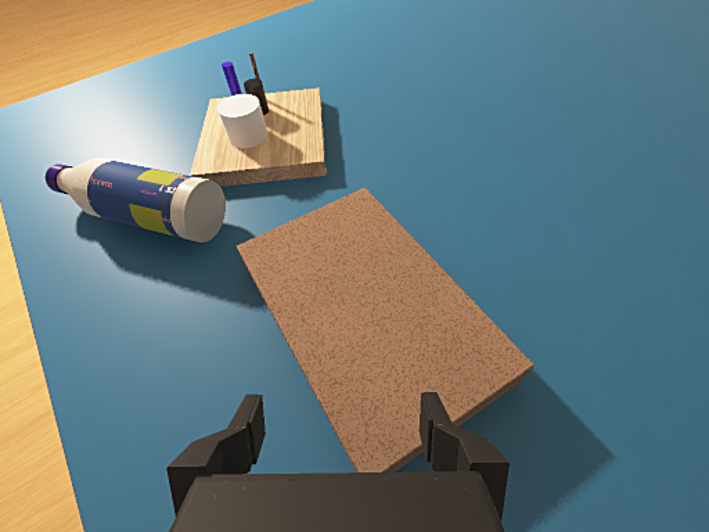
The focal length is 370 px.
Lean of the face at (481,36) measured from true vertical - 90 degrees
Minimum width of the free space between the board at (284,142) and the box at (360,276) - 7.3 centimeters
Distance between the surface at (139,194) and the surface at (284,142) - 16.8 centimeters
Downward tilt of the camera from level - 53 degrees
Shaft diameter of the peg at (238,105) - 4.6 centimeters
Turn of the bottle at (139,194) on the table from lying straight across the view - 19 degrees
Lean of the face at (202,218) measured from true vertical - 0 degrees
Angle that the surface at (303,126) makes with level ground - 0 degrees
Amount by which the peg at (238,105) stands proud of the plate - 3.9 centimeters
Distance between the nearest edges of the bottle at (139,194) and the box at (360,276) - 5.1 centimeters
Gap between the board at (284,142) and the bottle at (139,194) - 2.3 centimeters
